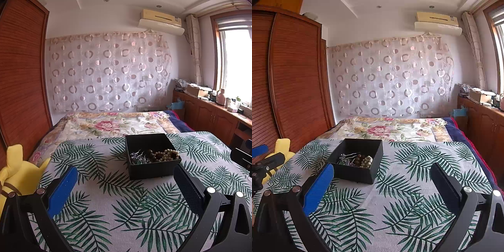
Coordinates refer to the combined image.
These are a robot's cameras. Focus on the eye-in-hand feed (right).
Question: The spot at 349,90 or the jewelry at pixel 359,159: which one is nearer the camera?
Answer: the jewelry at pixel 359,159

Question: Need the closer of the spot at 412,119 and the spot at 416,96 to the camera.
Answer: the spot at 412,119

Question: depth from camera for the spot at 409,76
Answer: 1.93 metres

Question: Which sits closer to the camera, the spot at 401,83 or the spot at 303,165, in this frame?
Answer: the spot at 303,165

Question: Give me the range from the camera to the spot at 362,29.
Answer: 1.74 metres

